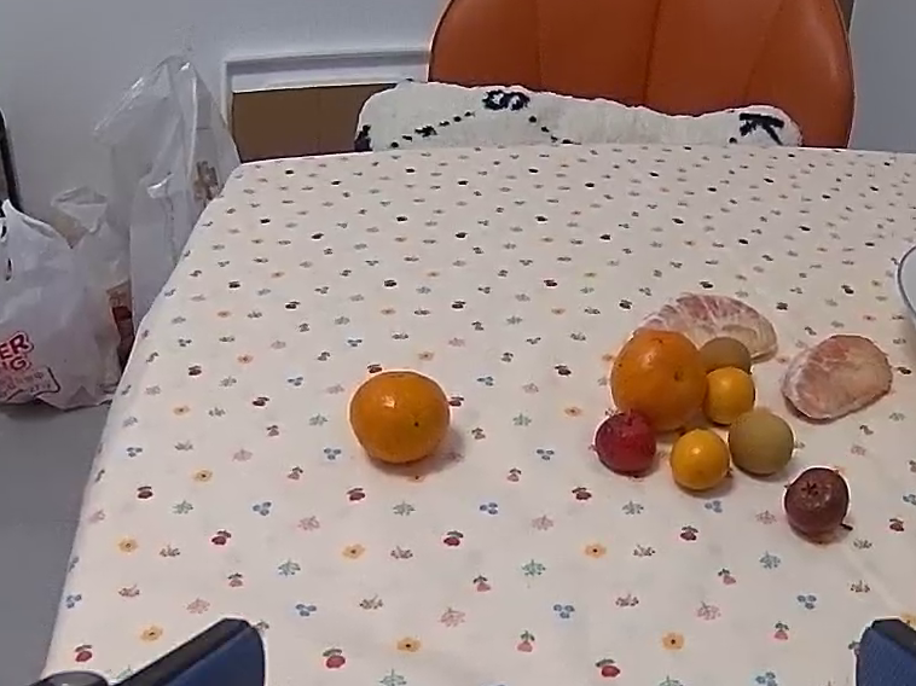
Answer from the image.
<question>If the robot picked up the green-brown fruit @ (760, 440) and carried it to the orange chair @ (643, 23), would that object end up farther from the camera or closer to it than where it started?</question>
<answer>farther</answer>
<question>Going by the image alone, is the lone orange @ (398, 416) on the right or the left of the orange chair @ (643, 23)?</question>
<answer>left</answer>
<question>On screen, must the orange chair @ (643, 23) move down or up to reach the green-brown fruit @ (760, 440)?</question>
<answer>down</answer>
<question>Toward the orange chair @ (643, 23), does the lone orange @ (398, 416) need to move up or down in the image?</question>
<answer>up</answer>
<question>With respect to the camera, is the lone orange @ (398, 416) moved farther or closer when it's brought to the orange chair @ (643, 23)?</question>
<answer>farther</answer>
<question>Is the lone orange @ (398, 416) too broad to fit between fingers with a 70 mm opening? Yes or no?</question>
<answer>no</answer>
